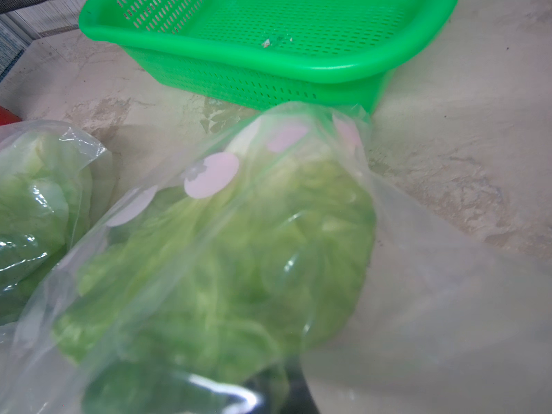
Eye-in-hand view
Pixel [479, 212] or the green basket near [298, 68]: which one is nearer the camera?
the green basket near [298, 68]

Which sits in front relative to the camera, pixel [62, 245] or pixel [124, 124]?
pixel [62, 245]

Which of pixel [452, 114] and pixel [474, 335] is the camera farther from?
pixel [452, 114]

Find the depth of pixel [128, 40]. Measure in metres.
0.22 meters

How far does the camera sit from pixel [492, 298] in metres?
0.16 meters

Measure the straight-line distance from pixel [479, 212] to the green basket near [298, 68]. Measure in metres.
0.17 meters

